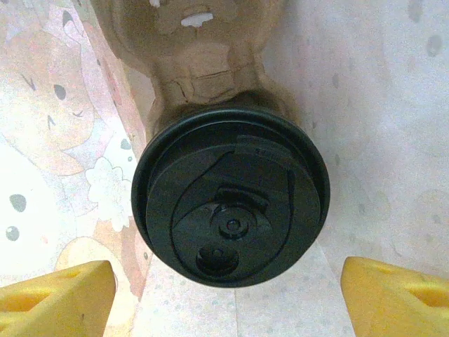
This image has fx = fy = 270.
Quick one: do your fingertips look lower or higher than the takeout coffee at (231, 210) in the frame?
lower
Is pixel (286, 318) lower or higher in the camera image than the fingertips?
lower
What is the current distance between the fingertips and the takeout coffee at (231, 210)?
1.0 in
